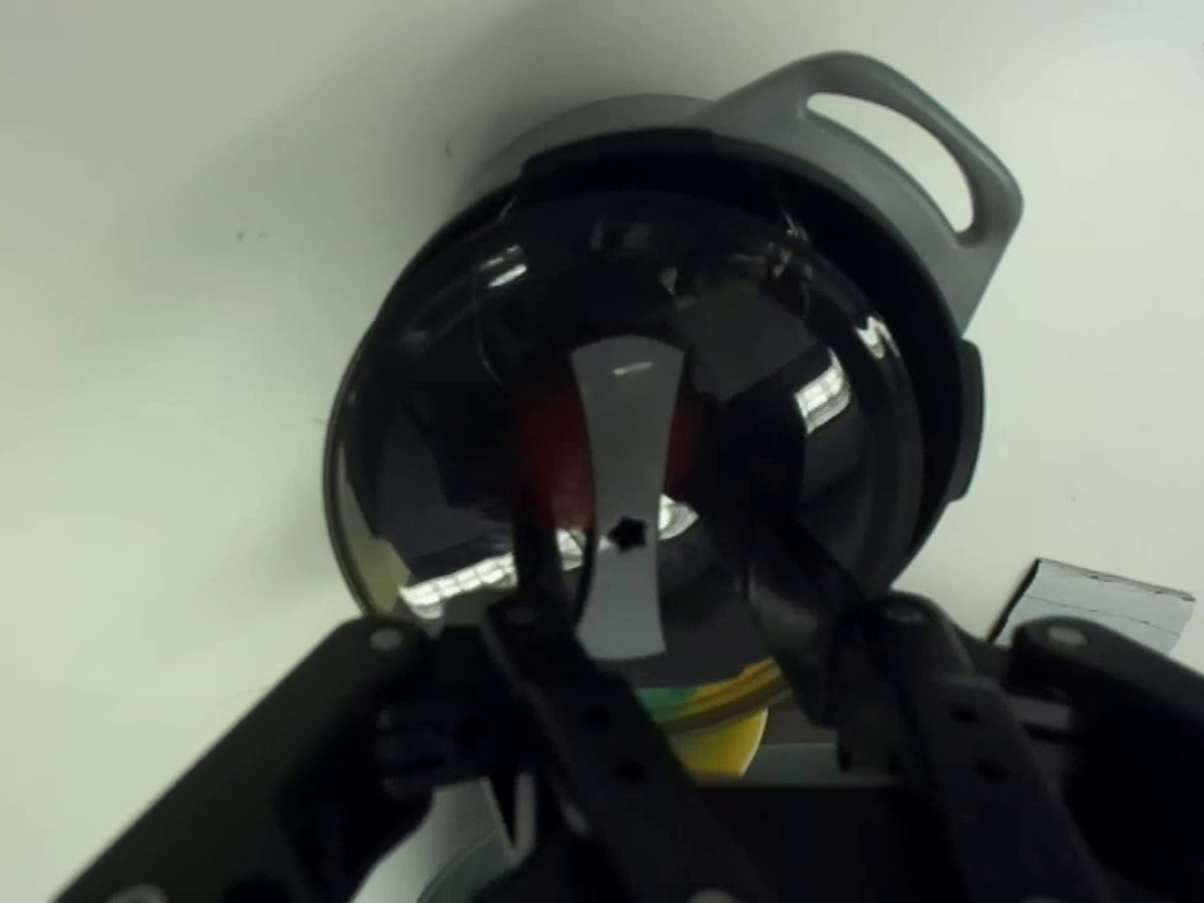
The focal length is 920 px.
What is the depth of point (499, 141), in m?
0.23
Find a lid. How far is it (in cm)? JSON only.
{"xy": [630, 340], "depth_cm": 15.0}
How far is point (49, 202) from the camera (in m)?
0.24
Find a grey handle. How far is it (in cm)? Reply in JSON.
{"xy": [763, 114], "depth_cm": 15.1}
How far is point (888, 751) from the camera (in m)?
0.10
